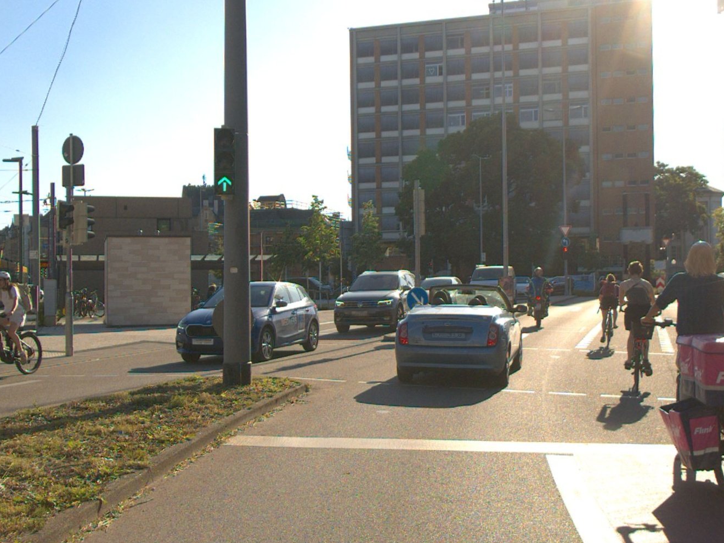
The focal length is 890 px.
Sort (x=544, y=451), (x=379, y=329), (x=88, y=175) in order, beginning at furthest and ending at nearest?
(x=379, y=329), (x=88, y=175), (x=544, y=451)

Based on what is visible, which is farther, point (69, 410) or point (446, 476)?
point (69, 410)

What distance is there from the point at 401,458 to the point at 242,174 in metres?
4.99

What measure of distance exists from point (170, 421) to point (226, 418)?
0.64 meters

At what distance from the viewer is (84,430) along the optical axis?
782 cm

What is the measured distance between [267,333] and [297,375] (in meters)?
3.02

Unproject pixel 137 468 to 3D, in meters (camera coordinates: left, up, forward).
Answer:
(1.65, -1.38, 6.47)

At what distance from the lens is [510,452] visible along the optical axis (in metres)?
7.91

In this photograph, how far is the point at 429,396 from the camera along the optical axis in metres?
11.6

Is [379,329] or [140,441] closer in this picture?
[140,441]

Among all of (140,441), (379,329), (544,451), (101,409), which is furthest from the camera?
(379,329)

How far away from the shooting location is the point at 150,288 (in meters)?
29.0

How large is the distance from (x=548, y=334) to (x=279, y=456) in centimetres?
1662

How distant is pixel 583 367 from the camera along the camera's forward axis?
15407 mm

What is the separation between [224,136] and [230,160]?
293 millimetres

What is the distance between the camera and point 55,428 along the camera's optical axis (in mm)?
8021

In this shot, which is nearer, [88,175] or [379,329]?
[88,175]

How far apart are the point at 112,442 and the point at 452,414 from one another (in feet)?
13.2

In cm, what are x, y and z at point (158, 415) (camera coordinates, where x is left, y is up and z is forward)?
(205, -138, 885)

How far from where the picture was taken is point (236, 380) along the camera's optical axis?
36.7 ft

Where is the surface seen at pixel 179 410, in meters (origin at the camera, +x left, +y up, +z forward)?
(1.91, -1.38, 9.22)

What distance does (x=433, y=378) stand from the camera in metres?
13.6

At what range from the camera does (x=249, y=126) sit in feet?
38.0
